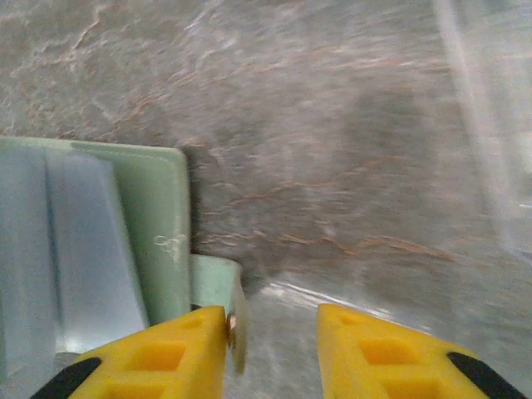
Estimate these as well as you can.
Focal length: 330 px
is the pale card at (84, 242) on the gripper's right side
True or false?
false
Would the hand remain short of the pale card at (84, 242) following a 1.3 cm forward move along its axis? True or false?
true
